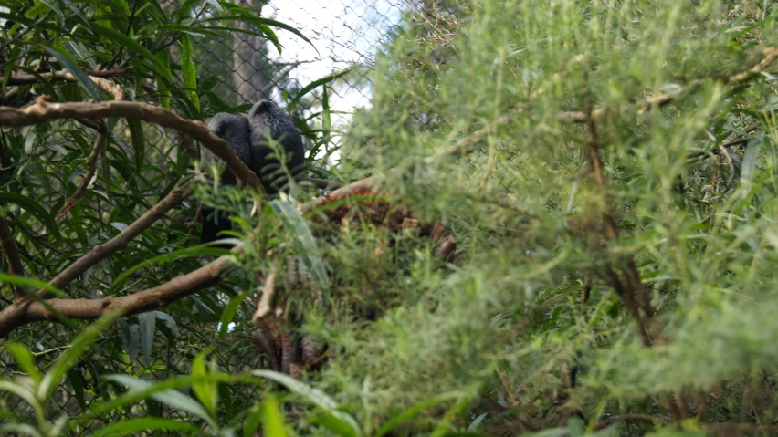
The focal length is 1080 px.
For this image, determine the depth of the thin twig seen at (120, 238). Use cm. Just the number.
234.9

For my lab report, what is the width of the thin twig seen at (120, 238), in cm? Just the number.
2.8

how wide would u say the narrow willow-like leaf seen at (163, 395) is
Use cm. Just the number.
2.1

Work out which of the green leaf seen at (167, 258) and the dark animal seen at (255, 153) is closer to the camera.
green leaf

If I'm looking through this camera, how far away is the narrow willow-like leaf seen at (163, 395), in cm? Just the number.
171.4

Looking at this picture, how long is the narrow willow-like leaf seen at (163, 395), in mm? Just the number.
171

